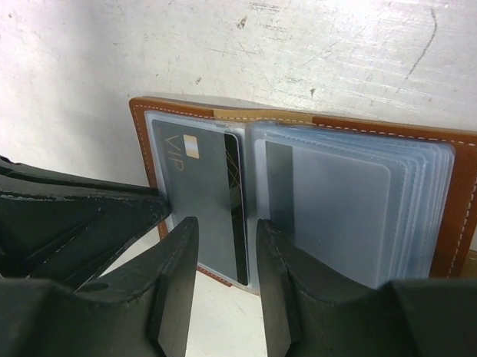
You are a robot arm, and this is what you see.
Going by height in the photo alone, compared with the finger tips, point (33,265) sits lower.
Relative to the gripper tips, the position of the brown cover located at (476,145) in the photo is higher.
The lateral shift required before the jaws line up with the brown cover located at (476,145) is 7.7 cm right.
